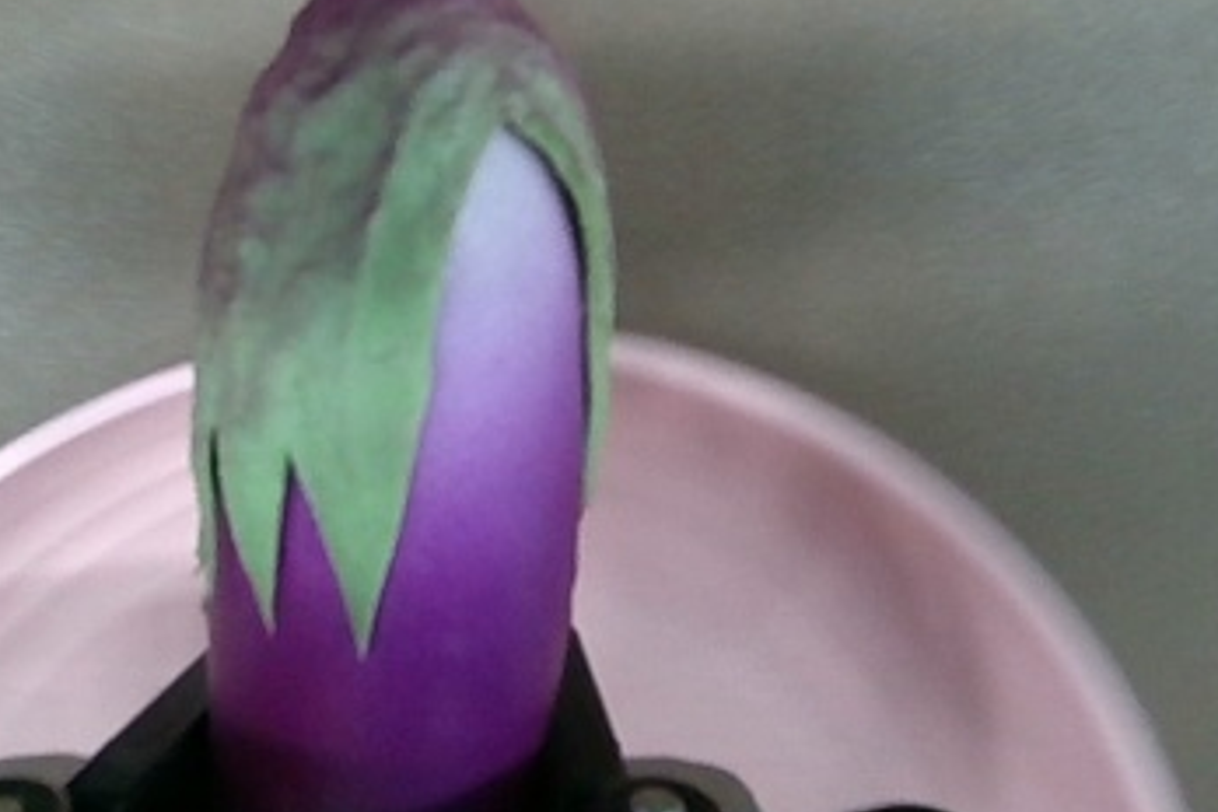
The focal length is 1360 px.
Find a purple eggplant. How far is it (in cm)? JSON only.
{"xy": [407, 257], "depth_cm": 9.8}
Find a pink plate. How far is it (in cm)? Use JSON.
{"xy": [803, 617], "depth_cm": 19.4}
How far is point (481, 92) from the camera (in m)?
0.099
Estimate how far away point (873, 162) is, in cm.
20.0
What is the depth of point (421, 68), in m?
0.100
